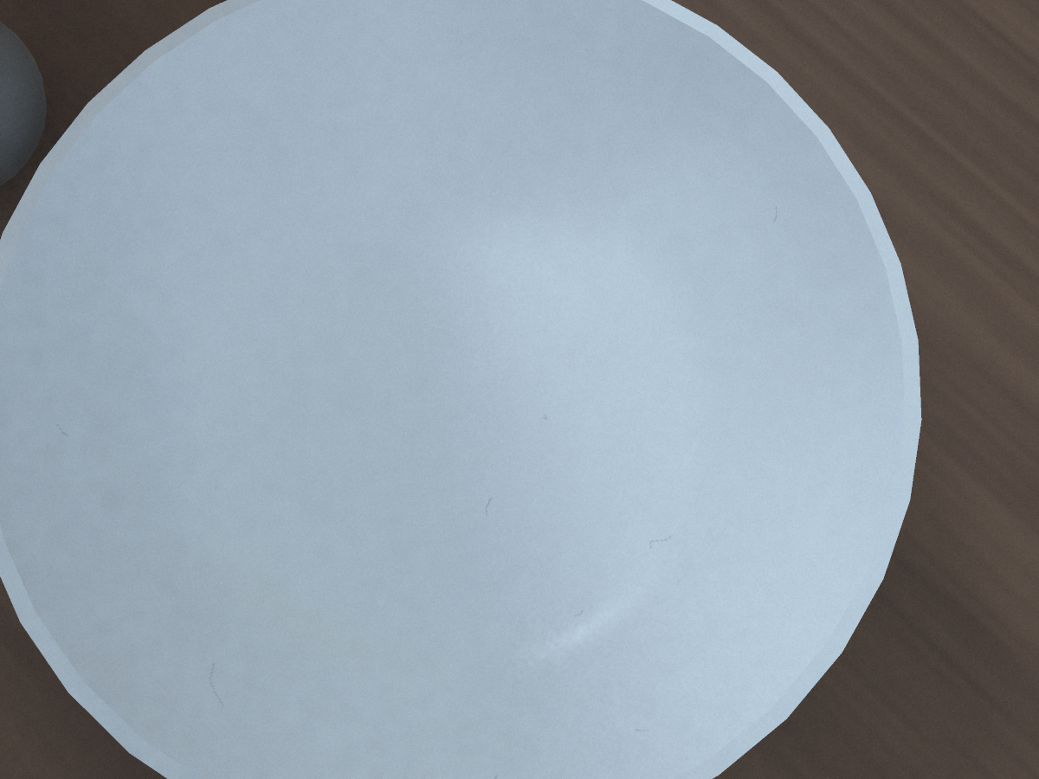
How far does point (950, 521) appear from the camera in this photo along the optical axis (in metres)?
0.303

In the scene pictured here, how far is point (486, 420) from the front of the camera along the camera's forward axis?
0.305 m

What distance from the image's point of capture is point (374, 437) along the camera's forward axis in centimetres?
30.4

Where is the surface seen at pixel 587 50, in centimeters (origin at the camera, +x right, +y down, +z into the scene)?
(1.4, -6.8, 30.3)

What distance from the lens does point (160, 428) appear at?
0.297 meters

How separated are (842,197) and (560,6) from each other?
68mm

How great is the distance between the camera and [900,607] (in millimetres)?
298

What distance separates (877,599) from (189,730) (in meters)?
0.135

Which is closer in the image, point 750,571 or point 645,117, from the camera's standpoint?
point 750,571

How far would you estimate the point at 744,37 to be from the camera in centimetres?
33.4

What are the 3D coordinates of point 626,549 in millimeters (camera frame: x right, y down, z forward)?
(21, 31, 297)

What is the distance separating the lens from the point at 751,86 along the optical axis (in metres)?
0.290

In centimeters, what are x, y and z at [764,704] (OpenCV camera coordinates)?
(4.2, 5.4, 25.6)

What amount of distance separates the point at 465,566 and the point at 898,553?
87 millimetres

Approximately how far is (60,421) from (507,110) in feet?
0.359

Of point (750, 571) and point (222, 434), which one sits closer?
point (750, 571)

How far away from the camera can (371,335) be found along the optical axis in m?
0.310

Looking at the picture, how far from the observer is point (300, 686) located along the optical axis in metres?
0.280

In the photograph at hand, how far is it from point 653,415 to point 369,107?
3.39 inches

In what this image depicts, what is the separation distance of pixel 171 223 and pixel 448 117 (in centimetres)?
6.1
